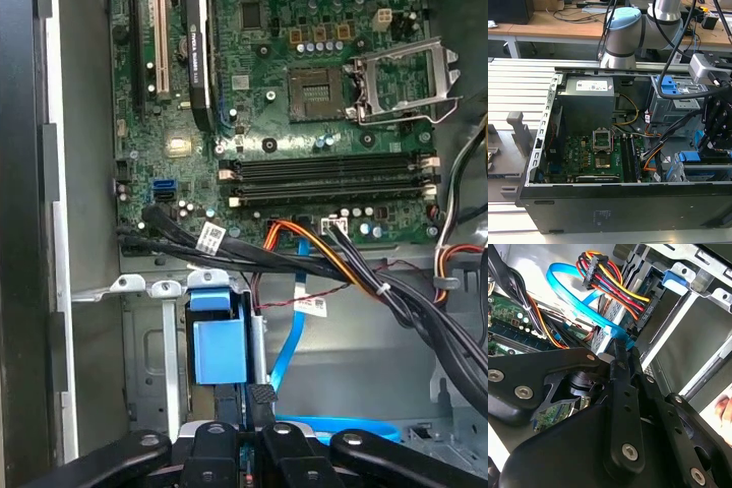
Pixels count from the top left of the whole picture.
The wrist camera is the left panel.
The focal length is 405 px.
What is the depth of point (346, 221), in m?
0.284
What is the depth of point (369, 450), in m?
0.103
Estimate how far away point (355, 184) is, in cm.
29.6
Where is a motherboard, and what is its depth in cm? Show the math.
Position in the image: (299, 92)
Edges: (115, 122), (431, 122)
Size in pixels = 431 - 115 = 316 px
True size: about 24.0 cm
Distance from the camera = focal length * true size / size in pixels = 405 * 24.0 / 316 = 30.8 cm
